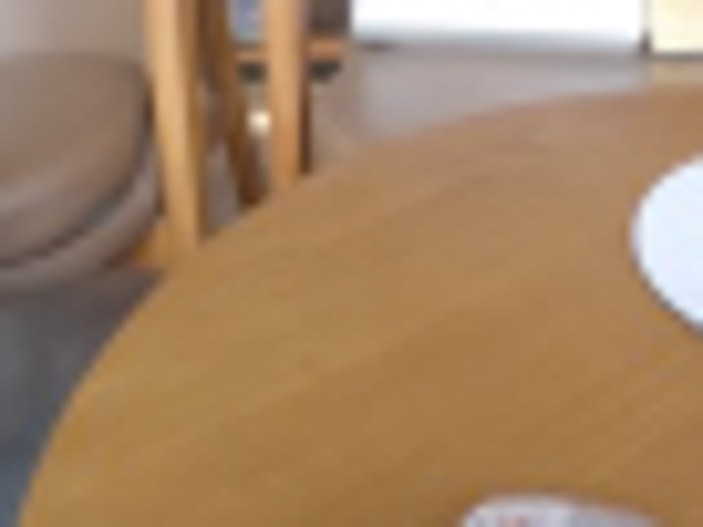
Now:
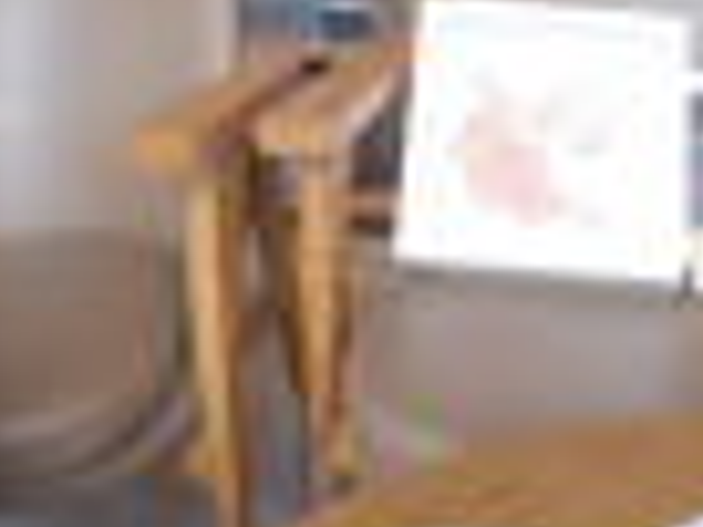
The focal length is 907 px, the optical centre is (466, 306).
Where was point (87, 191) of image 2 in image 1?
[31, 10]
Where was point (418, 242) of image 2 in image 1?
[375, 13]
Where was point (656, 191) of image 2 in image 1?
out of view
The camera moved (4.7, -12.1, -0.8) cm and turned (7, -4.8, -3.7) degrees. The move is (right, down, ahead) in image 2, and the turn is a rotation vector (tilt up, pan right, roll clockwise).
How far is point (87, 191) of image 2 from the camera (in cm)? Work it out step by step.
Match in image 1: (31, 10)
Lens distortion: too large to triangulate
Depth by eye ≈ 103.6 cm
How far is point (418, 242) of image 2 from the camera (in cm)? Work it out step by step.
Match in image 1: (375, 13)
Lens distortion: too large to triangulate
Depth by eye ≈ 92.1 cm
